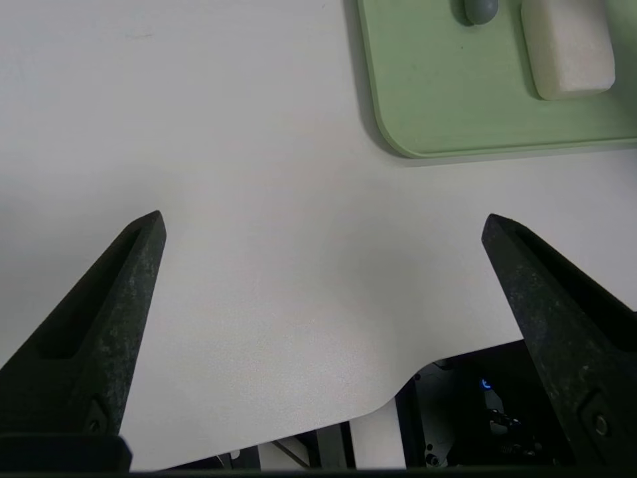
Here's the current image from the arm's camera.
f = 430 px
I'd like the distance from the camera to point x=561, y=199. It's roughly 14.0 in from the lens.
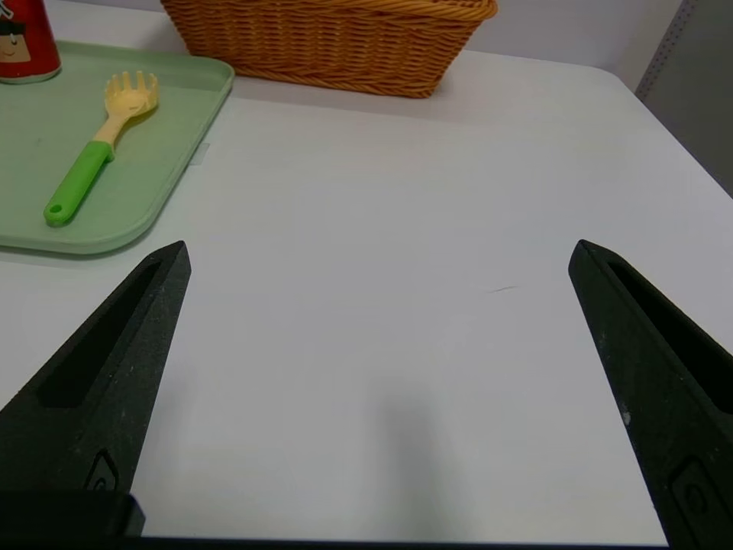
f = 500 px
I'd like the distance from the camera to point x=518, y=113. It's roughly 18.2 in from the lens.
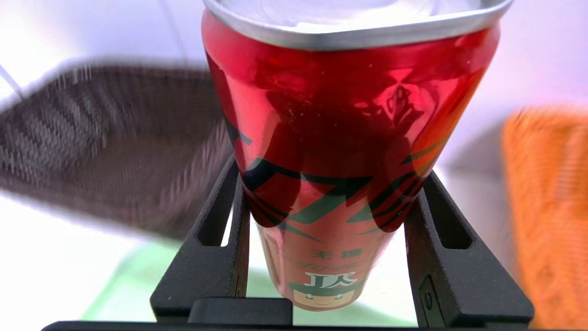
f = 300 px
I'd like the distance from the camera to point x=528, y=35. It's roughly 8.2 in from the lens.
